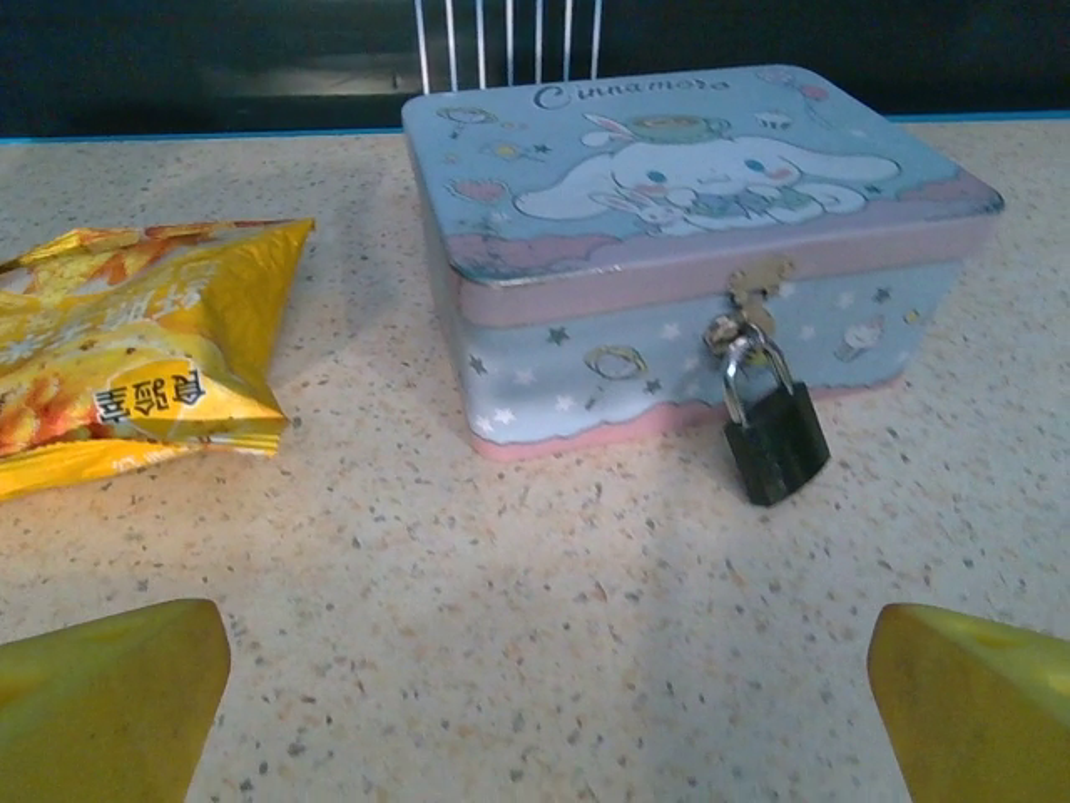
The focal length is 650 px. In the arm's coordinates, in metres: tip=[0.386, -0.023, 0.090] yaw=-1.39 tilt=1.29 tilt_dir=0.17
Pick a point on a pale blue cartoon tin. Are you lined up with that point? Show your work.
Pale blue cartoon tin: pixel (669, 218)
Going straight down, the gripper lands: below the picture
Error right in the picture ≈ 0.036 m
Error up in the picture ≈ 0.130 m
Picture right, in the arm's axes = (cos(yaw), sin(yaw)) = (cos(-1.39), sin(-1.39)) = (0.180, -0.984)
Picture up, in the arm's axes = (-sin(yaw), cos(yaw)) = (0.984, 0.180)
Move = error right · picture right + error up · picture up = 0.036 · (0.180, -0.984) + 0.130 · (0.984, 0.180) = (0.134, -0.012) m
New position = tip + move = (0.386, -0.023) + (0.134, -0.012) = (0.520, -0.035) m
Length of the move = √(0.134² + (-0.012)²) = 0.135 m
Lined up (within 0.02 m)? 0.135 ≥ 0.02, so no
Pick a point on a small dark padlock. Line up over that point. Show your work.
Small dark padlock: pixel (776, 439)
Going straight down, the gripper lands: below the picture
Error right in the picture ≈ 0.072 m
Error up in the picture ≈ 0.093 m
Picture right, in the arm's axes = (cos(yaw), sin(yaw)) = (cos(-1.39), sin(-1.39)) = (0.180, -0.984)
Picture up, in the arm's axes = (-sin(yaw), cos(yaw)) = (0.984, 0.180)
Move = error right · picture right + error up · picture up = 0.072 · (0.180, -0.984) + 0.093 · (0.984, 0.180) = (0.104, -0.054) m
New position = tip + move = (0.386, -0.023) + (0.104, -0.054) = (0.490, -0.077) m
Length of the move = √(0.104² + (-0.054)²) = 0.117 m
Lined up to begin with (within 0.02 m)? 0.117 ≥ 0.02, so no
